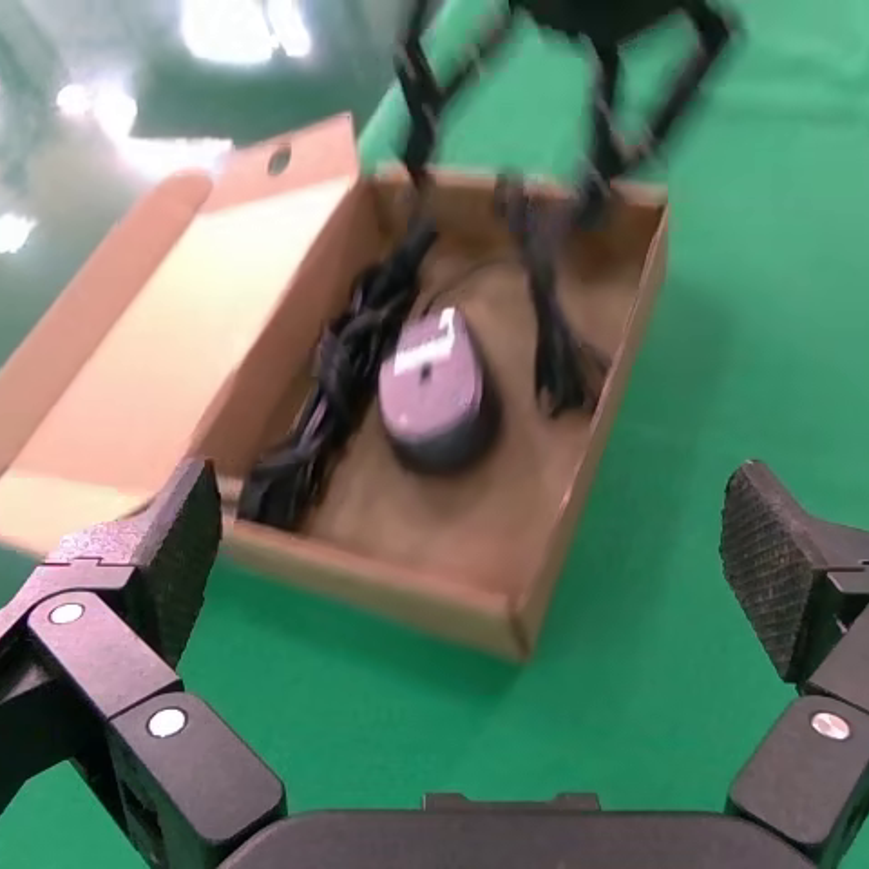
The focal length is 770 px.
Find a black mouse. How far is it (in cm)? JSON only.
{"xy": [440, 402], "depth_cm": 36.2}
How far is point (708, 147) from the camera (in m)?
0.440
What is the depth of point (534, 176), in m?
0.470
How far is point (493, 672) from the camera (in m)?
0.327
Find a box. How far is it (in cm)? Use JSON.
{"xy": [408, 529], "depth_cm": 37.4}
